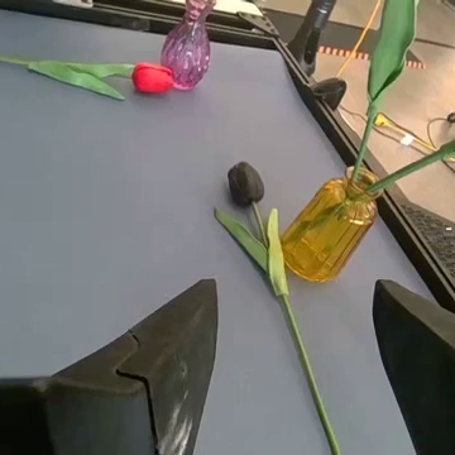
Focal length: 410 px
Actual length of the yellow vase, please.
Approx. 12cm.
Estimate the black tulip at (247, 187)'s real width, not how big it looks in the image.
Approx. 3cm.
How far off is the red tulip at (151, 76) from whoever took this picture?
Approx. 48cm.
Compute the depth of the black tulip at (247, 187) in camera coordinates.
Approx. 41cm.
how wide would u say the yellow vase is
Approx. 6cm.
